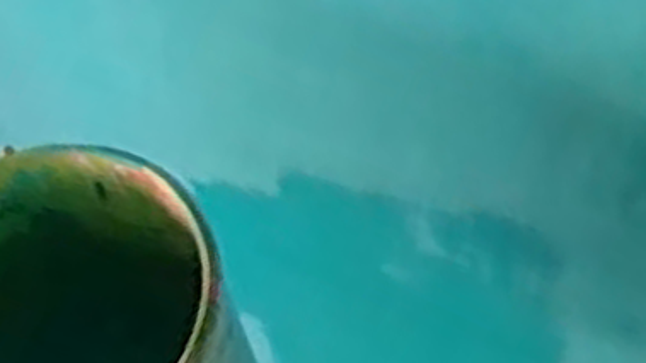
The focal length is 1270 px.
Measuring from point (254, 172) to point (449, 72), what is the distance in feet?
0.714

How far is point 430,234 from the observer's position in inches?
35.62

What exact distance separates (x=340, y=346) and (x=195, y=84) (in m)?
0.335

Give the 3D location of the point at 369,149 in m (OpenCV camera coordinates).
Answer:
(0.032, -0.022, 0.870)

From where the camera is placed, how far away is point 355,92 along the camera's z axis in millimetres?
829

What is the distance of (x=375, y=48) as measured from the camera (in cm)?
77.6

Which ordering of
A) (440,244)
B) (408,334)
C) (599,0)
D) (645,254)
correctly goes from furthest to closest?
(408,334) → (440,244) → (645,254) → (599,0)

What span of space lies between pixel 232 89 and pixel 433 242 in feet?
0.599

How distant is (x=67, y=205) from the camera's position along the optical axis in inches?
27.35

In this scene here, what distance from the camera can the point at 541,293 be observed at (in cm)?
90.8

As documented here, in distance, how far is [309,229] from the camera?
962mm

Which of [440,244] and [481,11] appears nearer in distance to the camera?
[481,11]

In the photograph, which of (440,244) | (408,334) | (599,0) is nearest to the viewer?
(599,0)

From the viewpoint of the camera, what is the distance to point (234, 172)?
947 mm

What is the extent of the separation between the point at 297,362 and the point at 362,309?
0.390 ft

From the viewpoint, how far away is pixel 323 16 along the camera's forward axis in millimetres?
767

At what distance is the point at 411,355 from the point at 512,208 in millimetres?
288

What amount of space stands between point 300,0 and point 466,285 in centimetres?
28.6

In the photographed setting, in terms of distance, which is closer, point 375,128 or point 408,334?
point 375,128

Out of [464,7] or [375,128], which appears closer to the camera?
[464,7]

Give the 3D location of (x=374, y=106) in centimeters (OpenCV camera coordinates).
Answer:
(3.4, -4.9, 83.3)

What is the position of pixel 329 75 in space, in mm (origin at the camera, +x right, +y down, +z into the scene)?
(5, -68, 823)

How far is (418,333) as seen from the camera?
1052 millimetres
